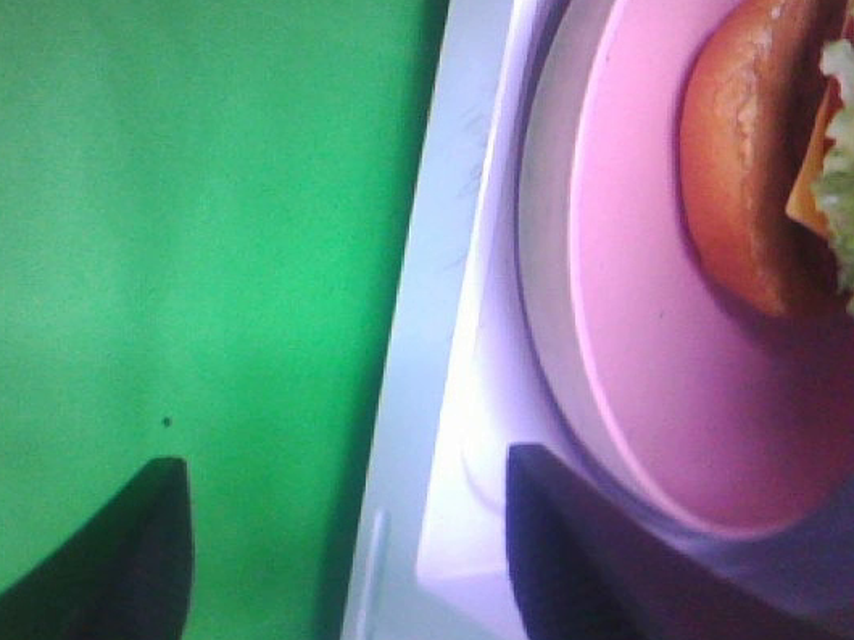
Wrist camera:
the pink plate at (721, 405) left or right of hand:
Right.
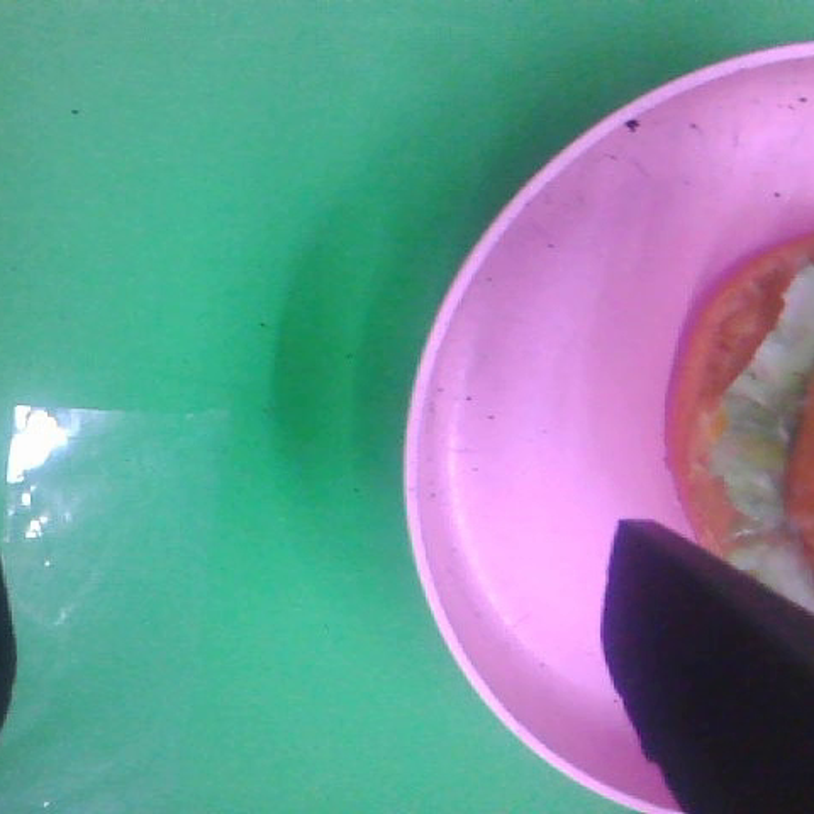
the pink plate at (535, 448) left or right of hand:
Right.
